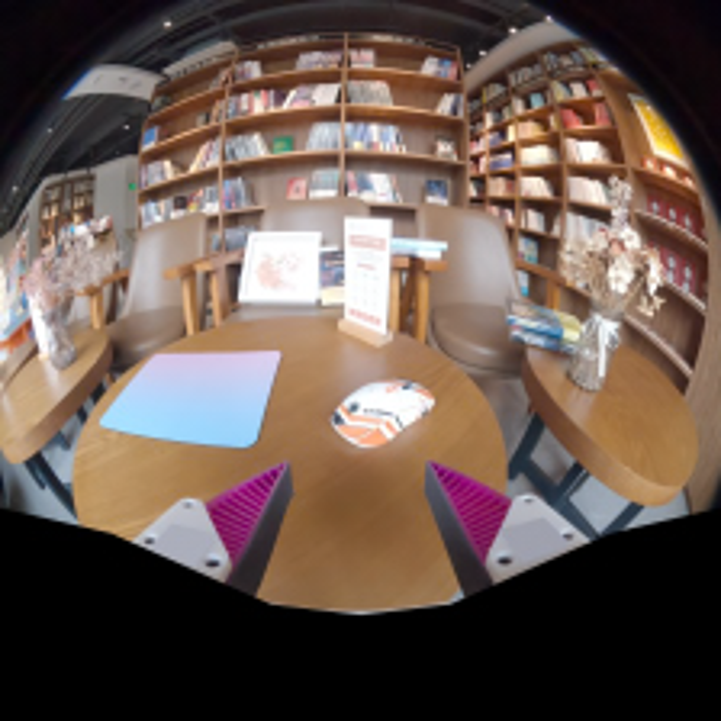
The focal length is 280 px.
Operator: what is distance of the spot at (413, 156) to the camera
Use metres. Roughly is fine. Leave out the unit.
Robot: 1.49
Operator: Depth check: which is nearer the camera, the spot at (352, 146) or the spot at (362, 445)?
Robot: spot at (362, 445)
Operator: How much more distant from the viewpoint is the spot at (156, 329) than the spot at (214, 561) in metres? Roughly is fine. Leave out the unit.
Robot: 0.71
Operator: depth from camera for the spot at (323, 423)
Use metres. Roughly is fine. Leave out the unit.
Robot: 0.32
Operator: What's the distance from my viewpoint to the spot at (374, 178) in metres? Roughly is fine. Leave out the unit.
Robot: 1.59
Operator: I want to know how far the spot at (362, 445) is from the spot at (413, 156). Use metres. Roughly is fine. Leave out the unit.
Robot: 1.91
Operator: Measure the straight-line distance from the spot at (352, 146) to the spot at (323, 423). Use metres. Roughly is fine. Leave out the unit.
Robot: 1.87
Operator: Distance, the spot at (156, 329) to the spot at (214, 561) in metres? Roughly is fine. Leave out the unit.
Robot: 0.97
